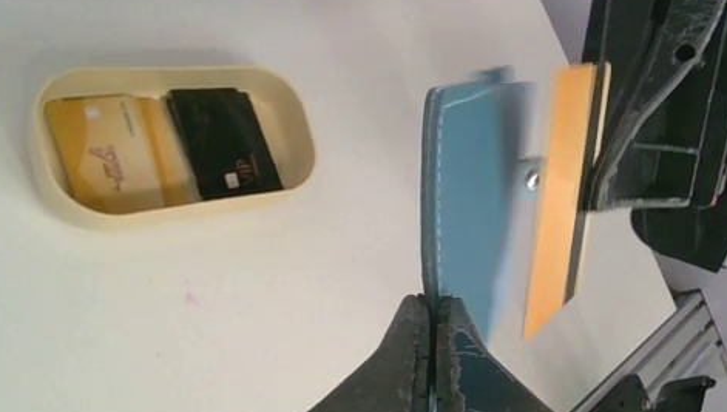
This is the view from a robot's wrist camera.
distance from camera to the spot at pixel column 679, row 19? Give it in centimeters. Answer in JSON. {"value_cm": 25.5}
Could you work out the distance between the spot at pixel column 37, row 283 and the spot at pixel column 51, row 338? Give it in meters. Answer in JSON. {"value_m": 0.035}
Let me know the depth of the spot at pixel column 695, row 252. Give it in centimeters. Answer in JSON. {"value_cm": 37.7}
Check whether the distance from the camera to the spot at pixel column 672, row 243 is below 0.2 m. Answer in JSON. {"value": false}
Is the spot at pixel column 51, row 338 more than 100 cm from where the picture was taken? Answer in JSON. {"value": false}
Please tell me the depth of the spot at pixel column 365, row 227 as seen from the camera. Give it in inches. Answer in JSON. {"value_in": 22.9}
